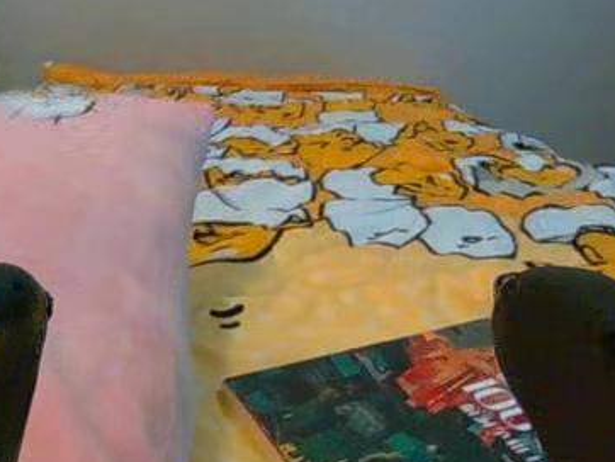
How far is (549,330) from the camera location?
0.307 feet

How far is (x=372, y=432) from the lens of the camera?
0.355 meters

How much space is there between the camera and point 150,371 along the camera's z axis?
0.793 ft

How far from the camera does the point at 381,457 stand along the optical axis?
1.110ft

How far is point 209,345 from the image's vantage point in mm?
421

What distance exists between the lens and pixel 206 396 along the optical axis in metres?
0.372

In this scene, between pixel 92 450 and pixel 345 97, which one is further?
pixel 345 97

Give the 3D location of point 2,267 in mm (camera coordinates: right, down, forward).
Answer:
(-44, 5, 94)

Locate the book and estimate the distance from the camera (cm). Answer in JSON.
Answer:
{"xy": [401, 444], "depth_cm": 35.0}

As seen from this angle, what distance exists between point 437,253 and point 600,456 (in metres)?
0.548

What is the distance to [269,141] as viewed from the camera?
981mm

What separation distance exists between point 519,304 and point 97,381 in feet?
0.500

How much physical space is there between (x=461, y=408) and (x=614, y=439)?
0.316 metres

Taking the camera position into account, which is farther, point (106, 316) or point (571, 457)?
point (106, 316)

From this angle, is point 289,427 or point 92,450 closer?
point 92,450

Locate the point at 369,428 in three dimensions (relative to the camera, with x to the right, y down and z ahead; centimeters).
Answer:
(3.1, 10.1, 35.8)

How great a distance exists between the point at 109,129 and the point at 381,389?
211 millimetres

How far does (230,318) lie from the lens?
45.9cm
